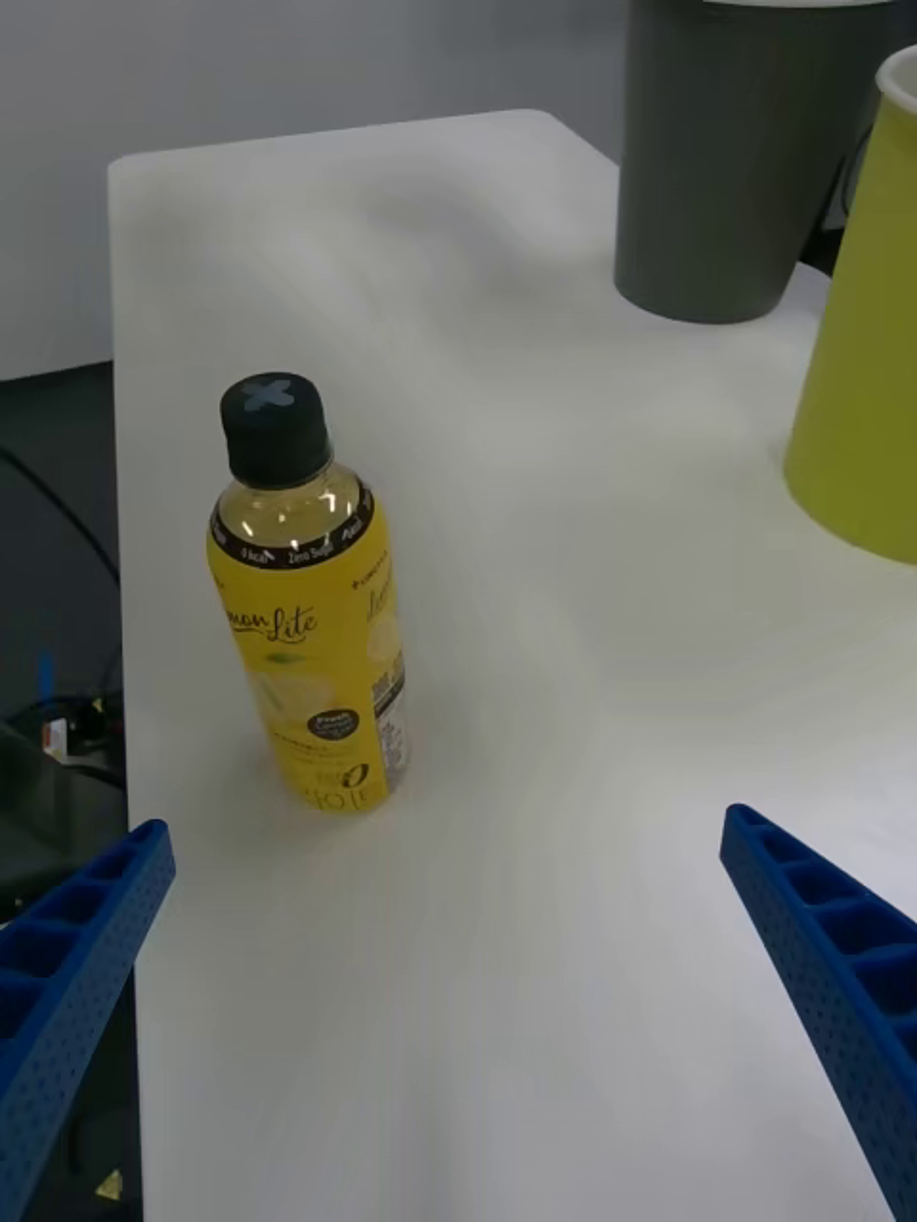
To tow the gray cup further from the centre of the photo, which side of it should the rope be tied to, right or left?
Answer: right
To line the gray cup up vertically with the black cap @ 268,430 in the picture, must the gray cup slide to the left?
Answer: yes
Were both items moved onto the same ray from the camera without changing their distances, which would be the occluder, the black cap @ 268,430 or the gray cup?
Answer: the black cap
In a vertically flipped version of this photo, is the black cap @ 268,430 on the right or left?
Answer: left
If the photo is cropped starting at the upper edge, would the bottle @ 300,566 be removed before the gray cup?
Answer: no
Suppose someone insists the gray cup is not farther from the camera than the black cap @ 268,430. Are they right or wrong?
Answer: wrong
